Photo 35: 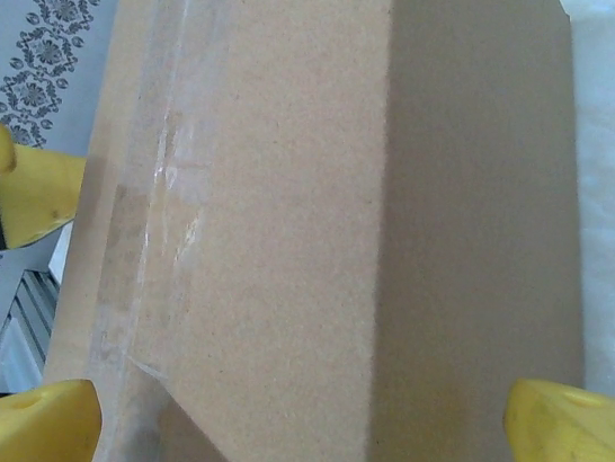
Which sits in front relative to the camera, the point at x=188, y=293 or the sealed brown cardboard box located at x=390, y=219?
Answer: The sealed brown cardboard box located at x=390, y=219.
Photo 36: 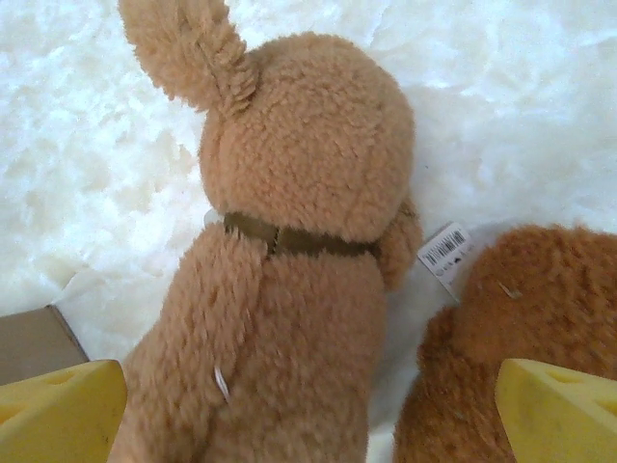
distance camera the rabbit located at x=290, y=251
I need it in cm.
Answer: ~16.3 centimetres.
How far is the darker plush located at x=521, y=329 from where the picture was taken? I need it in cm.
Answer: ~15.9 centimetres.
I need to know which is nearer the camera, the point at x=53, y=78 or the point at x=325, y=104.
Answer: The point at x=325, y=104.
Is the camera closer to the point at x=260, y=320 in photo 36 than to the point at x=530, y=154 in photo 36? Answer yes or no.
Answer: Yes.
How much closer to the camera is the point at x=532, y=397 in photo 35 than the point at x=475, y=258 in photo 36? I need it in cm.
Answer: 14.9 centimetres.
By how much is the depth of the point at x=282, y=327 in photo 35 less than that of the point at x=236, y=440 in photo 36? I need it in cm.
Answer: 4.7 centimetres.
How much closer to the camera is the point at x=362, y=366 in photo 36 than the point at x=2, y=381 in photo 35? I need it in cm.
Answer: 45.4 centimetres.
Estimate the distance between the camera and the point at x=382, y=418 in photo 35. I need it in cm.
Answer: ~7.1 centimetres.
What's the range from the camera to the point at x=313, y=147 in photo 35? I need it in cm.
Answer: ~8.7 centimetres.
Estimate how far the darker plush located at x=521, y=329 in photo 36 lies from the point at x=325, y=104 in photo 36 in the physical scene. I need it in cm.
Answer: ~12.6 centimetres.
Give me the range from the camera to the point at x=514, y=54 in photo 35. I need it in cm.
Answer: ~14.0 centimetres.
